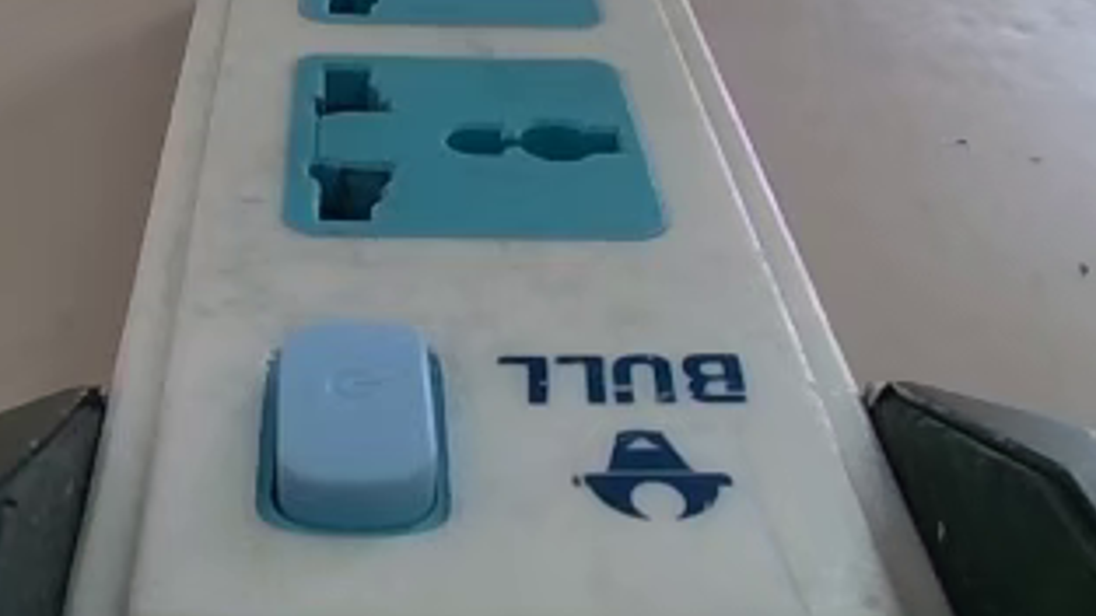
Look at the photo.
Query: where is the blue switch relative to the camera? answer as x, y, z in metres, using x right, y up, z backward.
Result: 0.000, -0.007, -0.090
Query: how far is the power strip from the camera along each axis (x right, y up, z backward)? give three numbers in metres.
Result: 0.009, -0.014, -0.086
